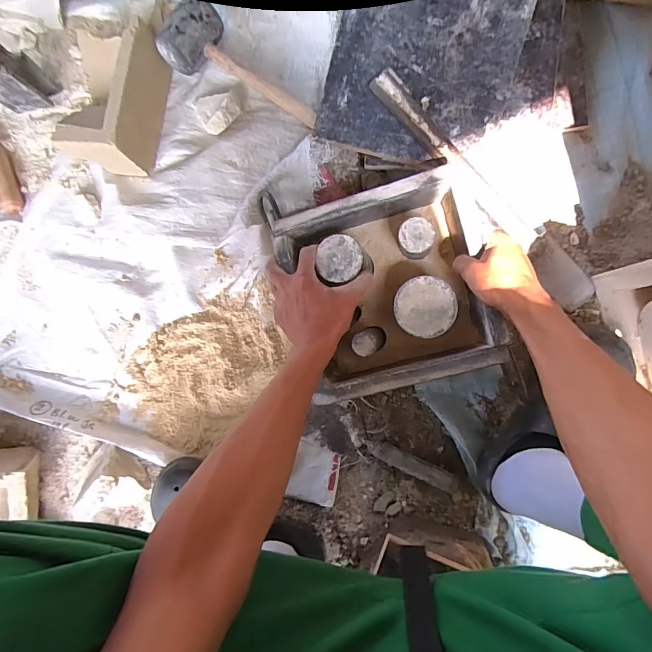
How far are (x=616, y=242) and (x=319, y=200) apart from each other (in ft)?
1.376

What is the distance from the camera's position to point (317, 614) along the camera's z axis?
1.110ft

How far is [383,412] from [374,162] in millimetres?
368

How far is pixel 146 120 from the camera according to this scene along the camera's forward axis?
2.065 ft

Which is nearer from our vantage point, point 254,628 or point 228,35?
point 254,628

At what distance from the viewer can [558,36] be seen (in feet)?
1.774

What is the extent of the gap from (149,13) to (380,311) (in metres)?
0.604

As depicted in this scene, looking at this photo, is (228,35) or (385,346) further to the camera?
(228,35)

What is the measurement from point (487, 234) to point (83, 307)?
615 millimetres

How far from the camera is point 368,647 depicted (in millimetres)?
329

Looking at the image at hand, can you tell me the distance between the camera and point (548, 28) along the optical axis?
0.539 meters

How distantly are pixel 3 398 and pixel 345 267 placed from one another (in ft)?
1.923

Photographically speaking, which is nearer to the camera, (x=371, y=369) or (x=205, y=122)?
(x=371, y=369)

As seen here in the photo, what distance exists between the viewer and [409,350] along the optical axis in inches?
22.26

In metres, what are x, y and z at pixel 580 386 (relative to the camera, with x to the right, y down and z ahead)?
(0.202, 0.048, 0.322)

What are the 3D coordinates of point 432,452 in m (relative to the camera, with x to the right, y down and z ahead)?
(0.159, 0.188, 0.608)

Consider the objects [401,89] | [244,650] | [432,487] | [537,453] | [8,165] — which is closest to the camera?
[244,650]

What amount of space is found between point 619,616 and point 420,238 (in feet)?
1.237

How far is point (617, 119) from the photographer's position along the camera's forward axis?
0.556 m

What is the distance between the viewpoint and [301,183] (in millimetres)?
590

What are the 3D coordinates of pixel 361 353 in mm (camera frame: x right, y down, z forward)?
(44, 33, 499)

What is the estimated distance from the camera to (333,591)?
36.1 cm

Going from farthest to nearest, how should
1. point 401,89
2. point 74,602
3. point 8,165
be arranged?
1. point 8,165
2. point 401,89
3. point 74,602
